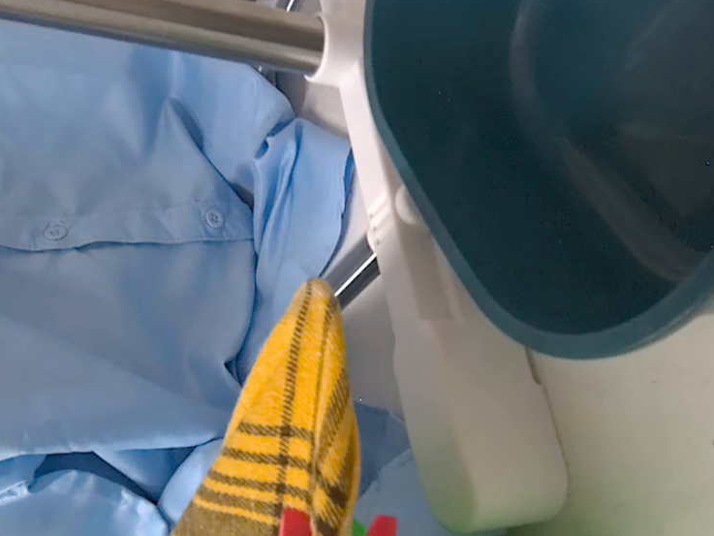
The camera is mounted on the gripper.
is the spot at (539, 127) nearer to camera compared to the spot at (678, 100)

no

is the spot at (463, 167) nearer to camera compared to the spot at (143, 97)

yes

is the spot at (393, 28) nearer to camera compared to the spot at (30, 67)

yes

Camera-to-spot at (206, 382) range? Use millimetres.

approximately 369 millimetres

